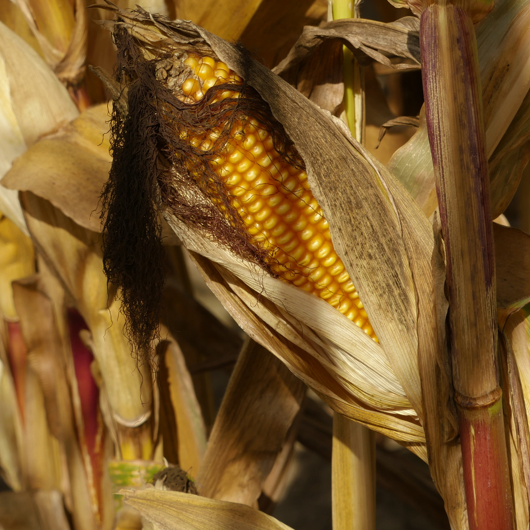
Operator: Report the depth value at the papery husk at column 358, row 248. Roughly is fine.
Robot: Roughly 36 cm from the viewpoint.
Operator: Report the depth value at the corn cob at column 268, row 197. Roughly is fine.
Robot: Roughly 38 cm from the viewpoint.
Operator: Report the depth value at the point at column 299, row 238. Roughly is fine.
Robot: Roughly 39 cm from the viewpoint.
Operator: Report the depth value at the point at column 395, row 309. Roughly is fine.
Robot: Roughly 37 cm from the viewpoint.
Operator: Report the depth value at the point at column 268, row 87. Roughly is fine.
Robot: Roughly 35 cm from the viewpoint.
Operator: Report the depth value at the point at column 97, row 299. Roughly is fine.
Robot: Roughly 53 cm from the viewpoint.
